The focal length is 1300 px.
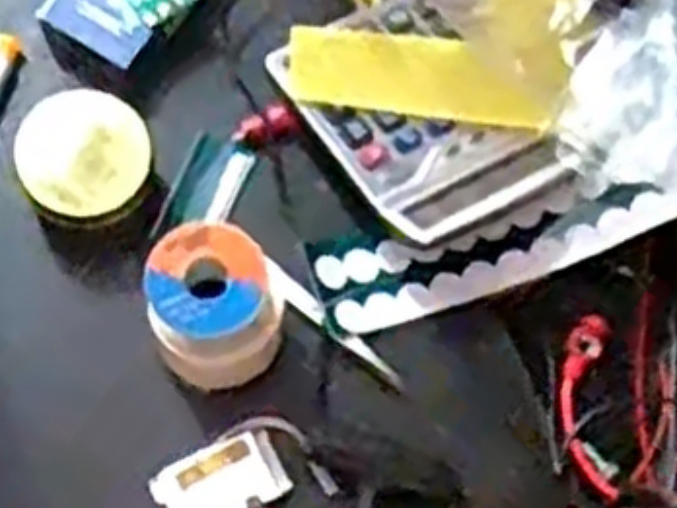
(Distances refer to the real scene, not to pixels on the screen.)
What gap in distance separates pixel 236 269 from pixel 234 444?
0.297 feet

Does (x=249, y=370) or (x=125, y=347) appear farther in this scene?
(x=125, y=347)

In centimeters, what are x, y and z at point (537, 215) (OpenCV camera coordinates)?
(9.9, -1.9, 66.2)

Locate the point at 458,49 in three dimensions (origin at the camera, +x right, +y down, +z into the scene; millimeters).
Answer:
(61, -105, 691)

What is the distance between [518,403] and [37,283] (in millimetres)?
272

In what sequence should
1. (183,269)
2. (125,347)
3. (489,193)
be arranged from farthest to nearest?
(125,347) > (489,193) > (183,269)

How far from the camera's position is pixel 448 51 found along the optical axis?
0.69 meters

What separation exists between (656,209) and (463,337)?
0.11m

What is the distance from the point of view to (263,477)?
607 millimetres

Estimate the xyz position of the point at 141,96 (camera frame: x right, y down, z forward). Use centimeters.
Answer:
(-10.1, -7.9, 66.7)

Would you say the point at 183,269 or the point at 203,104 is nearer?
the point at 183,269

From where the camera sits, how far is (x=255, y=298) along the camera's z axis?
22.73 inches

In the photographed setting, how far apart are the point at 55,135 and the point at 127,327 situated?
4.94 inches

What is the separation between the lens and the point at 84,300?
2.309ft

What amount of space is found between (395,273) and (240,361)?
0.10m

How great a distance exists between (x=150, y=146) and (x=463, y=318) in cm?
17.6

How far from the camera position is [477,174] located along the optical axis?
65.1 centimetres

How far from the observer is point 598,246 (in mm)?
659

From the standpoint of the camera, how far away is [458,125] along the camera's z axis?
0.67 metres

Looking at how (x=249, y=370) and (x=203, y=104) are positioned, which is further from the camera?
(x=203, y=104)

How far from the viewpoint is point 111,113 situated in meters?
0.64

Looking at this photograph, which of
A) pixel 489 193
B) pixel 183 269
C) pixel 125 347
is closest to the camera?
pixel 183 269

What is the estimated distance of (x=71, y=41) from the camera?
0.68 meters
